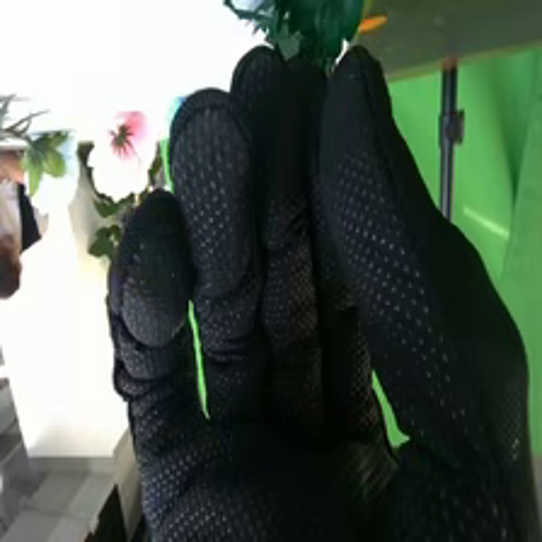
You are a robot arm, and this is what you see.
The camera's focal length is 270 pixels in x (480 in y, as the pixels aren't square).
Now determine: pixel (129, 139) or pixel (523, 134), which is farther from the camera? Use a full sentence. Given pixel (129, 139) and pixel (523, 134), the farther one from the lens is pixel (523, 134).
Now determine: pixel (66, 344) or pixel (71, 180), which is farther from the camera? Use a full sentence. Given pixel (66, 344) and pixel (71, 180), the farther one from the lens is pixel (66, 344).
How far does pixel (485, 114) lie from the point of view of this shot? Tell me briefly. The camera sees pixel (485, 114) at a depth of 108.2 cm.
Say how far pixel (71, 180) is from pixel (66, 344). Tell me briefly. The straight-line distance between pixel (71, 180) and pixel (66, 344) is 345.8 cm.
